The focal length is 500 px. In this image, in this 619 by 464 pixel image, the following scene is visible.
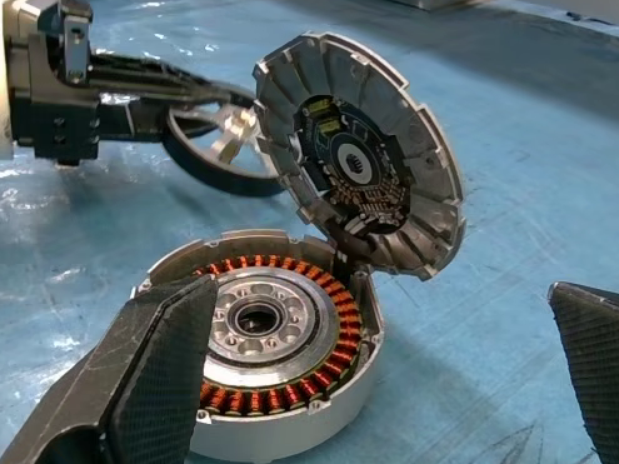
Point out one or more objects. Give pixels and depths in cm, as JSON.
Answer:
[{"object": "lid", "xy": [360, 151], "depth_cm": 16.4}]

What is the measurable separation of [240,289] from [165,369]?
117 millimetres

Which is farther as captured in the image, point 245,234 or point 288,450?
point 245,234

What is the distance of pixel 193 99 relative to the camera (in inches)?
10.27

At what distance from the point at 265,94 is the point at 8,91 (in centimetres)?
12.4

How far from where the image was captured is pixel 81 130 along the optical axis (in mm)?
238

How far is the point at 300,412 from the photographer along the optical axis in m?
0.146

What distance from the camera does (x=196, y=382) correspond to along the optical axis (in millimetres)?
89

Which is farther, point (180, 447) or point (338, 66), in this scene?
point (338, 66)

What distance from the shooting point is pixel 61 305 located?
225 millimetres

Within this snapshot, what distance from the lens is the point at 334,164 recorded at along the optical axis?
0.179 meters

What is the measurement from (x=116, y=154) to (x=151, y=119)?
92 mm

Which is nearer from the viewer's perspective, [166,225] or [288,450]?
[288,450]

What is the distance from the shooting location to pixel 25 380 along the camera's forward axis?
0.193m

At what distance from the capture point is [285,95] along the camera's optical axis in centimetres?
16.9

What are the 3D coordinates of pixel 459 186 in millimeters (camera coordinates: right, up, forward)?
(43, 13, 138)

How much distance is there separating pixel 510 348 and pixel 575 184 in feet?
0.558

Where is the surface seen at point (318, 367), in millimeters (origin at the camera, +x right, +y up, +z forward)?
(3, -47, 168)
